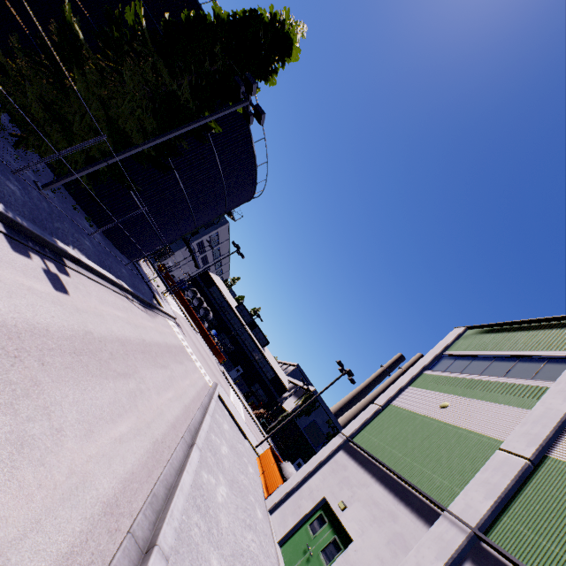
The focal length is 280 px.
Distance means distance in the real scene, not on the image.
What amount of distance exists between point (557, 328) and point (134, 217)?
24.0 metres

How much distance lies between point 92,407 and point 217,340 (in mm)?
46804

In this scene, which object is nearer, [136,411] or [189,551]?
[189,551]

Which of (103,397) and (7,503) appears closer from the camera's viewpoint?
(7,503)

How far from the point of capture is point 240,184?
23297 millimetres

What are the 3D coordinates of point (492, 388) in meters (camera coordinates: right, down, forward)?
(8.46, 4.28, 11.45)

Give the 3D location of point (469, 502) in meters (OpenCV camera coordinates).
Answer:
(5.06, 5.98, 7.70)

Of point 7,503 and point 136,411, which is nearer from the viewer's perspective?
point 7,503

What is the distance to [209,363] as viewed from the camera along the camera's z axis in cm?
3284

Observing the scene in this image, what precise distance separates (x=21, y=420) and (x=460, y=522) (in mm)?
9927

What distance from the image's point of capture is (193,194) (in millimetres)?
20953

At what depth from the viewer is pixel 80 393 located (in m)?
5.45

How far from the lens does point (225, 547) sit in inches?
304

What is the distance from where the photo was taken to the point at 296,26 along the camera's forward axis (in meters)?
17.0

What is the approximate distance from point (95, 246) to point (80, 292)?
674cm

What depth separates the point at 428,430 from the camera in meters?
11.6

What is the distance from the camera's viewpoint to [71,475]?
402 centimetres

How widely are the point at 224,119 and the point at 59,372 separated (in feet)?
61.3

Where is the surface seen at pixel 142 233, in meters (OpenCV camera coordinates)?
(-10.30, -3.67, 20.80)

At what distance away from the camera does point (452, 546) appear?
6.99 metres

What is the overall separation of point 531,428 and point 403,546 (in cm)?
512

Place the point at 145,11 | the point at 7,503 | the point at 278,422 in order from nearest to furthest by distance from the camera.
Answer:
the point at 7,503 → the point at 145,11 → the point at 278,422

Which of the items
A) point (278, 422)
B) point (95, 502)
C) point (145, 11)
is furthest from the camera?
point (278, 422)
